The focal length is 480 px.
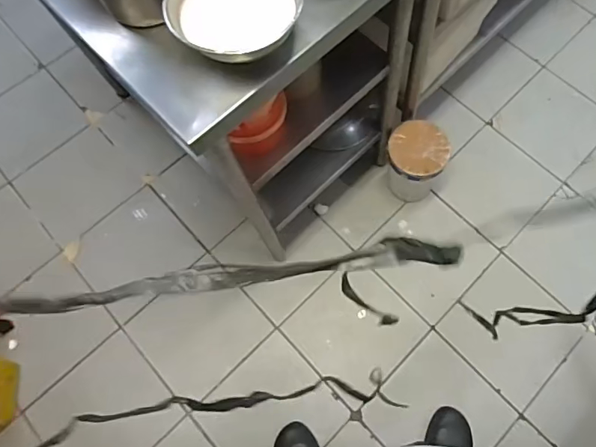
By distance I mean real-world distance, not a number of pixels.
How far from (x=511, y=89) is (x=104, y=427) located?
158.8 centimetres

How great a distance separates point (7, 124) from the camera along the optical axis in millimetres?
1768

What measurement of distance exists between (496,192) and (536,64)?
1.710 feet

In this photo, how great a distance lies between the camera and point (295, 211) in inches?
52.23

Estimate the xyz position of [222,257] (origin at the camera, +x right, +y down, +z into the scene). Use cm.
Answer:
(-21.6, 9.5, 146.8)

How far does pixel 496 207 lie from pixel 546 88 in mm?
490

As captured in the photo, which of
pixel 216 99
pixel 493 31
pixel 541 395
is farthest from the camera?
pixel 493 31

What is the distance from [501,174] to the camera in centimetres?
143.0

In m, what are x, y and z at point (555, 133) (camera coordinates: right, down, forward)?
(0.865, -0.300, 1.495)

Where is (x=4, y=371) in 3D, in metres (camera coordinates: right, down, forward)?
(-0.789, 0.393, 1.451)

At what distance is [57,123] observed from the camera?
175.4 cm

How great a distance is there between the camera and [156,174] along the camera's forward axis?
161.8cm

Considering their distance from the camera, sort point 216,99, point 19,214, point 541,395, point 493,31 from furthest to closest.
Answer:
point 19,214 > point 493,31 > point 541,395 > point 216,99

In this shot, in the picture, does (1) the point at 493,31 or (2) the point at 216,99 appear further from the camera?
(1) the point at 493,31

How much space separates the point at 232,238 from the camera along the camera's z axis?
1478 millimetres

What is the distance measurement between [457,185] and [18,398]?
4.508 feet

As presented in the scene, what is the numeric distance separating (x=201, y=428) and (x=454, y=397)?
0.683 m

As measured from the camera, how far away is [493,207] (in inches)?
56.52

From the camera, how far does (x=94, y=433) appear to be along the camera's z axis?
134.0 cm

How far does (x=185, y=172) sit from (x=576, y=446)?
1375 mm

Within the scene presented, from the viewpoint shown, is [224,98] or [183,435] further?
[183,435]

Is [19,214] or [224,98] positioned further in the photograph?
[19,214]

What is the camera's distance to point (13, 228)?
1.586 m
